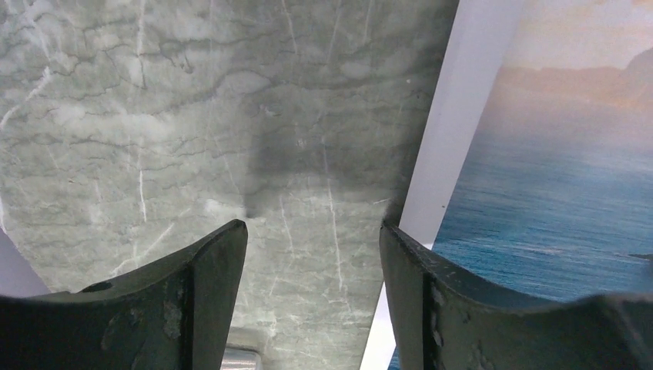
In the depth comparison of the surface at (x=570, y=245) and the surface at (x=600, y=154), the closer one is the surface at (x=600, y=154).
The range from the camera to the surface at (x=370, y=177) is 5.4 inches.
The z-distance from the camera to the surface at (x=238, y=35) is 4.4 inches.
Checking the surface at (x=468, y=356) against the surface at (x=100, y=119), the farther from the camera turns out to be the surface at (x=100, y=119).
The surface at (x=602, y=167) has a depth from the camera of 4.6 inches.
